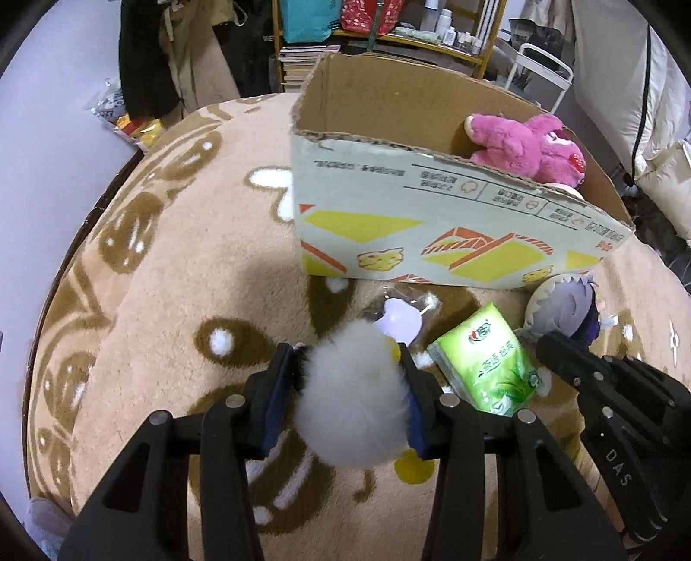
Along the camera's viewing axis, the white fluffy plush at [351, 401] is 8cm out.
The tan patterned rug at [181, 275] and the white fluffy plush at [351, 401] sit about 18cm from each other.
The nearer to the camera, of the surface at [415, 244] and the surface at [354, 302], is the surface at [415, 244].
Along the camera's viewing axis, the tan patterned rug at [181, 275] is 19cm out.
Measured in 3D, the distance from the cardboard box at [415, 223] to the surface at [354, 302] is 8cm.
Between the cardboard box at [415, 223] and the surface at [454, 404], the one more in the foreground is the surface at [454, 404].
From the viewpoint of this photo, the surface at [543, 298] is 15cm away.
